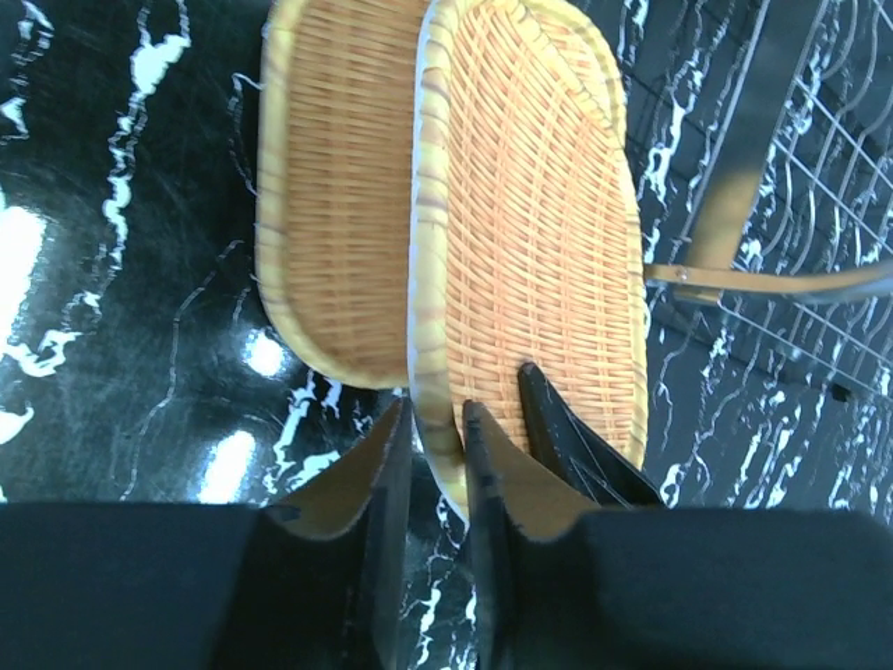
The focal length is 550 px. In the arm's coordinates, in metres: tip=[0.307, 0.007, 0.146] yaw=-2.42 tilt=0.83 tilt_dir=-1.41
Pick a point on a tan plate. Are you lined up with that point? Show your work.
Tan plate: at (339, 59)
Where the gripper would land if lowered straight down: (438, 408)
Gap right in the picture ≈ 0.011 m (measured parallel to the ground, though from here the point appears left of the landing spot)
Gap up in the picture ≈ 0.118 m
Picture right, in the arm's axes = (cos(yaw), sin(yaw)) = (cos(-2.42), sin(-2.42)) = (-0.751, -0.661)
Picture up, in the arm's axes = (-sin(yaw), cos(yaw)) = (0.661, -0.751)
Move = gap right * picture right + gap up * picture up = 0.011 * (-0.751, -0.661) + 0.118 * (0.661, -0.751) = (0.070, -0.096) m
New position = tip + move = (0.307, 0.007) + (0.070, -0.096) = (0.377, -0.089) m
Length of the move = sqrt(0.070^2 + (-0.096)^2) = 0.119 m
Lined up (within 0.02 m)? 0.119 >= 0.02, so no
